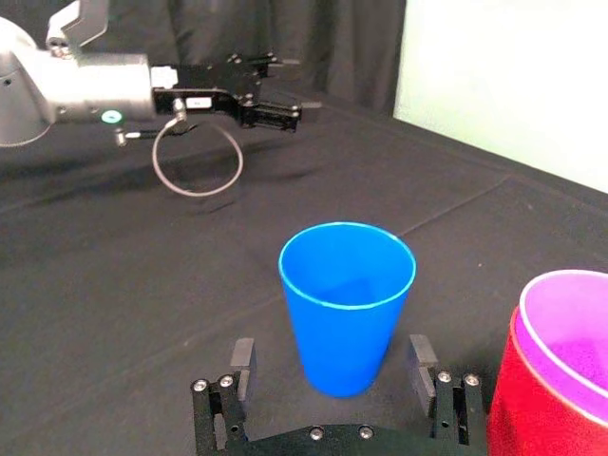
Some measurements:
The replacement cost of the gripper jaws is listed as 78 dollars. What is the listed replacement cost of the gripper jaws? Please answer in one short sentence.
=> The listed replacement cost is 78 dollars.
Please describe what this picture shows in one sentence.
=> The picture shows a blue cup between the jaws of a gripper on a dark cloth surface, with a purple cup nested in a red cup to the right and a robotic arm in the background.
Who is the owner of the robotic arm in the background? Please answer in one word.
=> Unknown
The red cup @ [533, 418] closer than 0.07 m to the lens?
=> No
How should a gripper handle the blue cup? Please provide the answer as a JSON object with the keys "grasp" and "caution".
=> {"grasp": "Close the jaws gently on opposite sides of the cup.", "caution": "Avoid squeezing hard enough to deform or tip the cup."}
